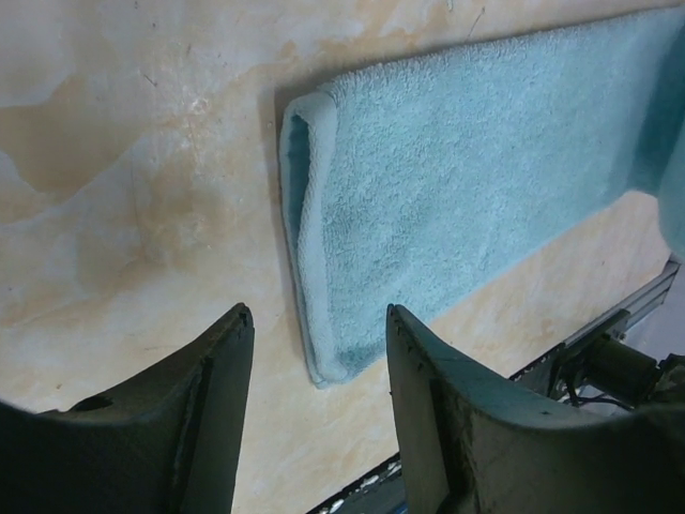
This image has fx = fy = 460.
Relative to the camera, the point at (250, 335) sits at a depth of 14 cm.
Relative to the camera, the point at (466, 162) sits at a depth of 24 cm.
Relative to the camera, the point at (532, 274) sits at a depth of 38 cm.
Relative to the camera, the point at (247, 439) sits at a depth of 22 cm.
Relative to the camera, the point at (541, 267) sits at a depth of 39 cm.
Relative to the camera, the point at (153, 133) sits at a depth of 14 cm.
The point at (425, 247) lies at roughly 25 cm from the camera.
